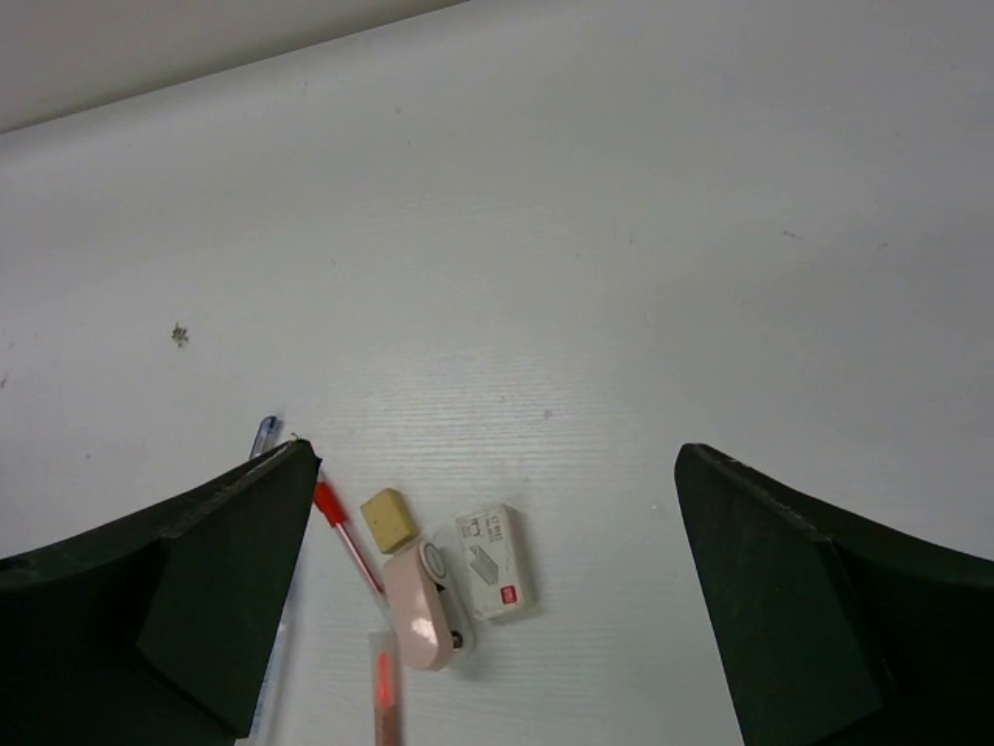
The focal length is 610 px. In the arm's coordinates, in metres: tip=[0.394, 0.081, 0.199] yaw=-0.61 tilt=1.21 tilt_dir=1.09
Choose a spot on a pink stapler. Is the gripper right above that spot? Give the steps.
Pink stapler: at (423, 611)
Spot straight below the gripper: (614, 525)
Gap right in the picture: about -0.095 m
Gap up in the picture: about -0.043 m
Picture right, in the arm's axes = (cos(yaw), sin(yaw)) = (cos(-0.61), sin(-0.61)) = (0.820, -0.573)
Picture up, in the arm's axes = (-sin(yaw), cos(yaw)) = (0.573, 0.820)
Move = gap right * picture right + gap up * picture up = -0.095 * (0.820, -0.573) + (-0.043) * (0.573, 0.820) = (-0.103, 0.019) m
New position = tip + move = (0.394, 0.081) + (-0.103, 0.019) = (0.291, 0.100) m
Distance to move = sqrt((-0.103)^2 + 0.019^2) = 0.105 m
Lined up (within 0.02 m)? 0.105 >= 0.02, so no
